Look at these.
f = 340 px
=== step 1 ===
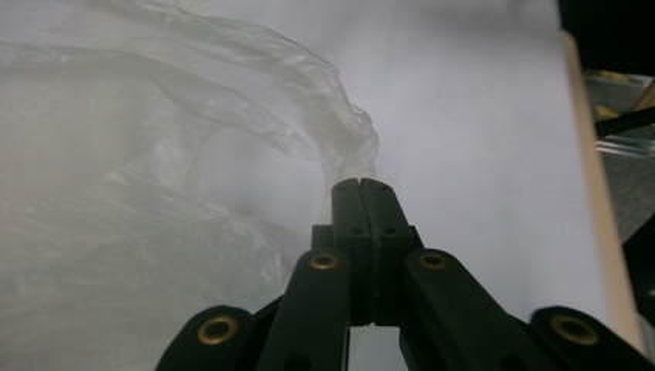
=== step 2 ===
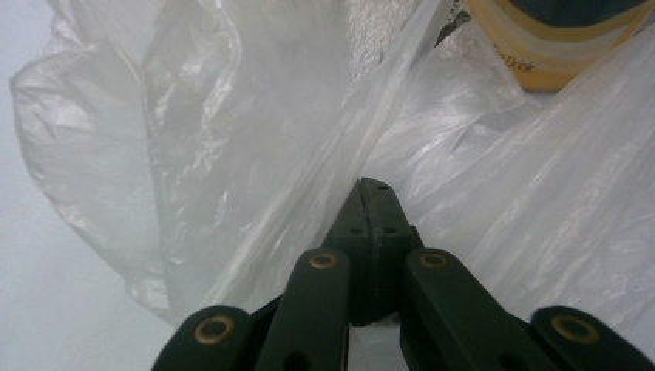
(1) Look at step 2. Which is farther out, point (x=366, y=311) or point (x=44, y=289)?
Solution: point (x=44, y=289)
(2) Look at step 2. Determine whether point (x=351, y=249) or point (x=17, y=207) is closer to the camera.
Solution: point (x=351, y=249)
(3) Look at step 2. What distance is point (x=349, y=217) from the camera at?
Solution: 3.4 inches
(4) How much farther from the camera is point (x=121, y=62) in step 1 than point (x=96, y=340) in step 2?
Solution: 4.1 inches
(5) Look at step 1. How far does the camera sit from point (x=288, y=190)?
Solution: 6.7 inches
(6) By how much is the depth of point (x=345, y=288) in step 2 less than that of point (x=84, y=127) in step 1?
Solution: 5.5 inches
